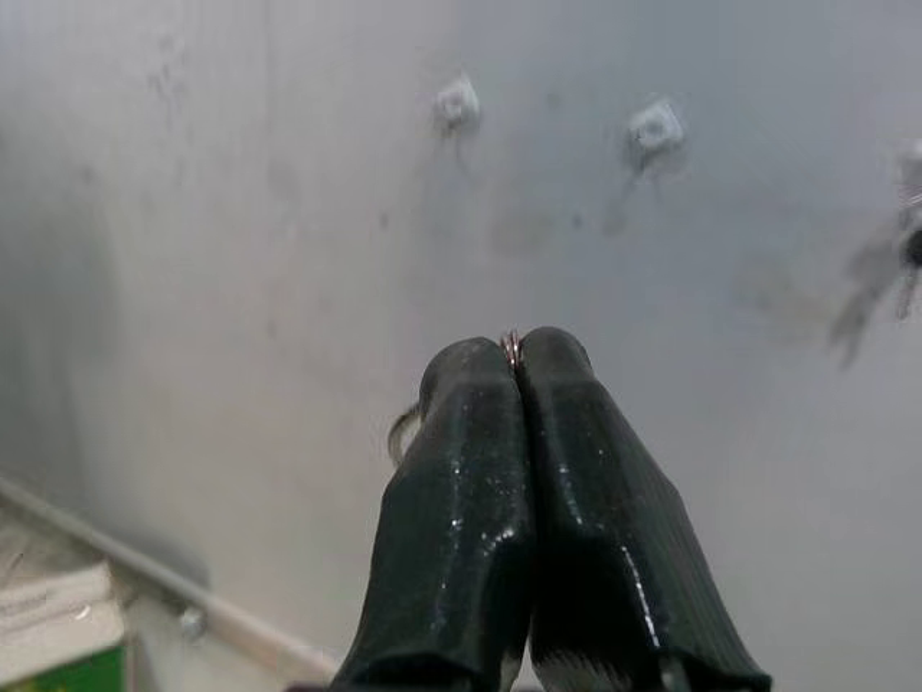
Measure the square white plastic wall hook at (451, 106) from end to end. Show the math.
Physical span ≈ 5.4 cm
Edges: (434, 114), (475, 96)
Span in pixels = √((475 - 434)² + (114 - 96)²) = 45 px
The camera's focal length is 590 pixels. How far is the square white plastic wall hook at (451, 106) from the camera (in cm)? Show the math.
Distance from the camera = focal length × physical span / span in pixels = 590 × 5.4 / 45 = 70.8 cm
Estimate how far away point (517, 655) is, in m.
0.06
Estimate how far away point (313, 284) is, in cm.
83.8
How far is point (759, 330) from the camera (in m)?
0.60
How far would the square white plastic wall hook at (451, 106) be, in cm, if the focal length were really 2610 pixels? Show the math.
Distance from the camera = focal length × physical span / span in pixels = 2610 × 5.4 / 45 = 313.2 cm
